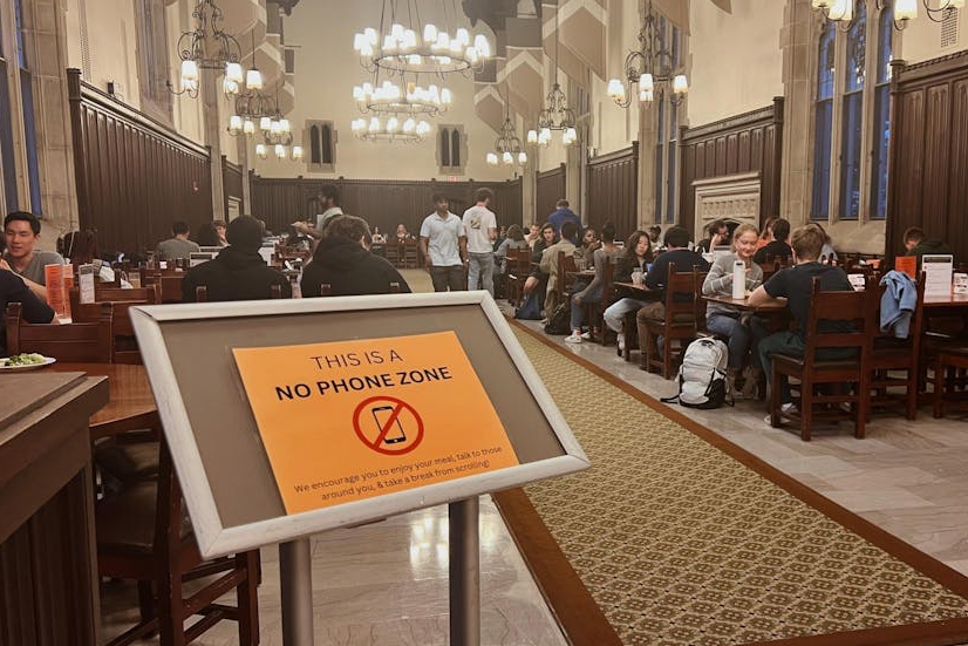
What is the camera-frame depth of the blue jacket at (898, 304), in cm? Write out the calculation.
Opposite edges: (898, 271), (897, 338)
Real size across the view ≈ 40.2 cm
Apparent size = √((898 - 897)² + (338 - 271)²) = 67 px
Focal length ≈ 850 px
Distance = focal length · real size / apparent size = 850 · 40.2 / 67 = 510.0 cm
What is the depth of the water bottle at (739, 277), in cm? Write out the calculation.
Opposite edges: (739, 259), (738, 299)
Real size across the view ≈ 26.0 cm
Apparent size = √((739 - 738)² + (299 - 259)²) = 40 px
Distance = focal length · real size / apparent size = 850 · 26.0 / 40 = 552.5 cm
